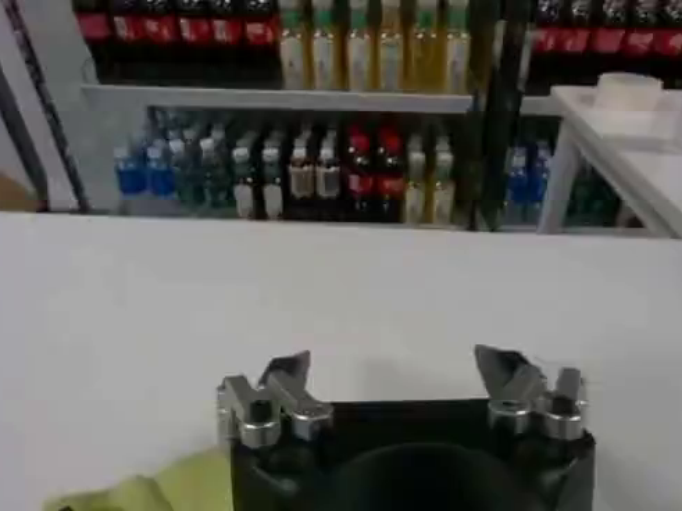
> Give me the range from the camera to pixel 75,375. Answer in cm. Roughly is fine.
roughly 28 cm
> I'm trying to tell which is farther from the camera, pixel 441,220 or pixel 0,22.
pixel 0,22
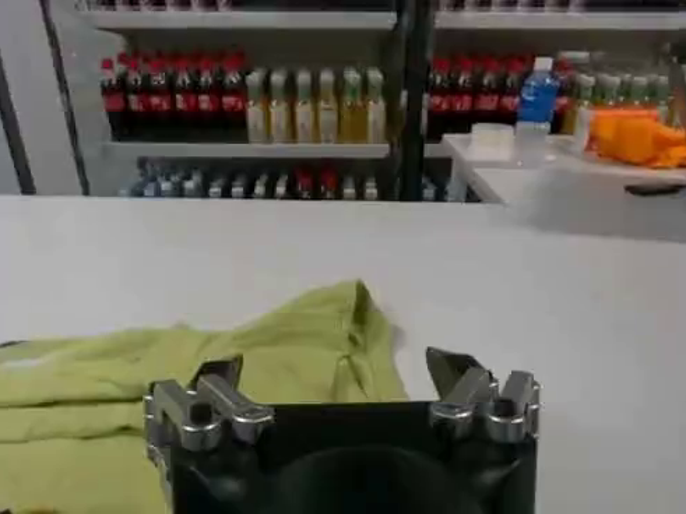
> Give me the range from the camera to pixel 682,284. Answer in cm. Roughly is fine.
roughly 50 cm
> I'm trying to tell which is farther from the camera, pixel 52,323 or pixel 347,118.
pixel 347,118
